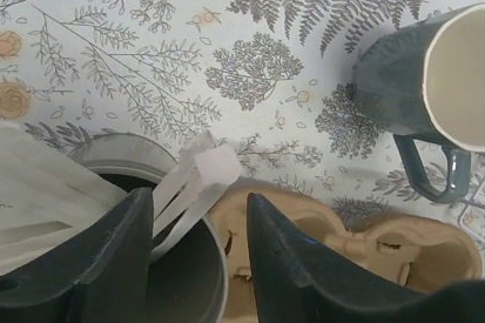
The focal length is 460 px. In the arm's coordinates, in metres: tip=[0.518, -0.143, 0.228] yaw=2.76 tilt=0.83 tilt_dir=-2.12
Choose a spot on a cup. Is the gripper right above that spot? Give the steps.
Cup: pixel (455, 81)
Where the gripper would land: (191, 195)
Gap right in the picture ~ 0.172 m
Gap up in the picture ~ 0.050 m
Picture right, in the arm's axes = (cos(yaw), sin(yaw)) = (cos(2.76), sin(2.76)) = (-0.928, 0.372)
Picture up, in the arm's axes = (-sin(yaw), cos(yaw)) = (-0.372, -0.928)
Move = gap right * picture right + gap up * picture up = 0.172 * (-0.928, 0.372) + 0.050 * (-0.372, -0.928) = (-0.178, 0.018) m
New position = tip + move = (0.518, -0.143) + (-0.178, 0.018) = (0.340, -0.125) m
Distance to move = sqrt((-0.178)**2 + 0.018**2) = 0.179 m
Lined up (within 0.02 m)? 0.179 >= 0.02, so no
